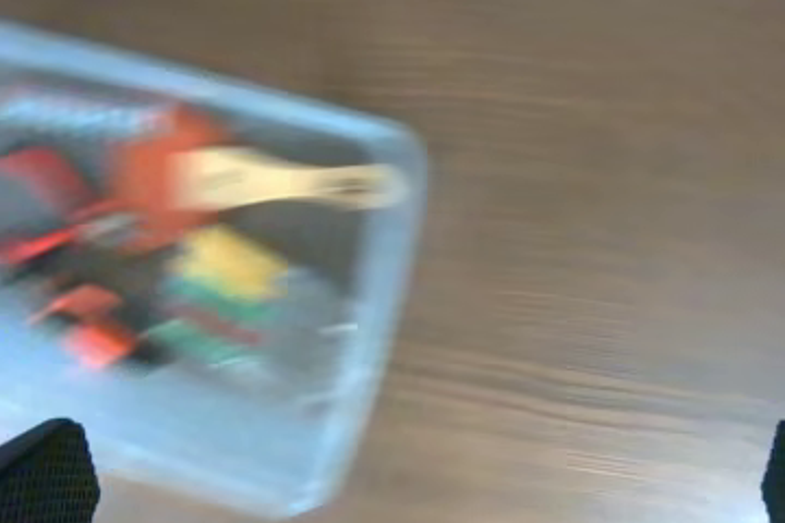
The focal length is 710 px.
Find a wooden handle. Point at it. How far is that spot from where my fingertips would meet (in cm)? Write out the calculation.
Where the fingertips would meet: at (419, 455), depth: about 9.5 cm
Wooden handle: at (232, 177), depth: about 41.6 cm
Ahead = object depth - fingertip depth = 41.6 - 9.5 = 32.1 cm
Right of the fingertips: about -11.1 cm
Down from the fingertips: about -4.5 cm
Distance = sqrt(ahead^2 + right^2 + down^2) = sqrt(32.1^2 + (-11.1)^2 + (-4.5)^2) = 34.3 cm
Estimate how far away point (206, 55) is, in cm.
43.1
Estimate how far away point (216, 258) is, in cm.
42.9
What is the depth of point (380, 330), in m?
0.412
